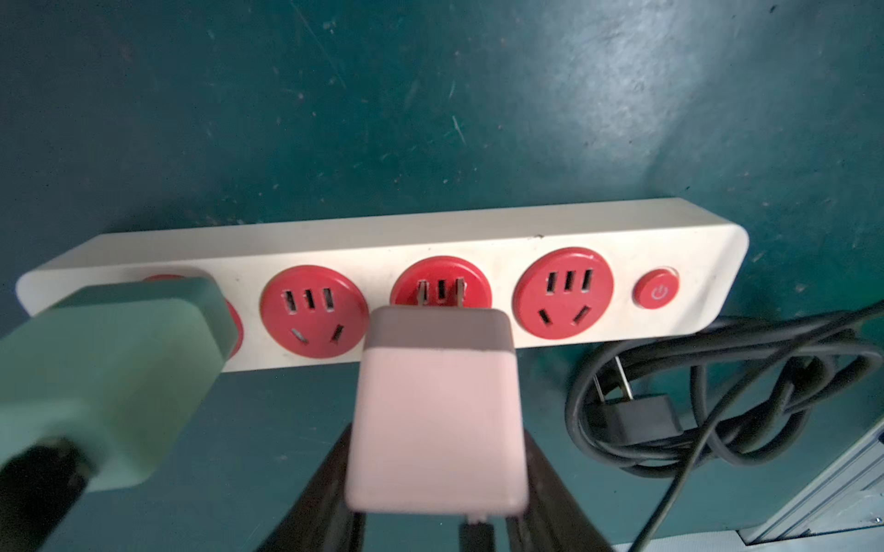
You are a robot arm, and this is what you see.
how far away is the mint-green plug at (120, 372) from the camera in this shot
7 centimeters
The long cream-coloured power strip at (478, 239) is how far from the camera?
10 centimeters
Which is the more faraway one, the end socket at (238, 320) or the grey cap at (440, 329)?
The end socket
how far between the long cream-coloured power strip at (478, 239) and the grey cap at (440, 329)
3 centimeters
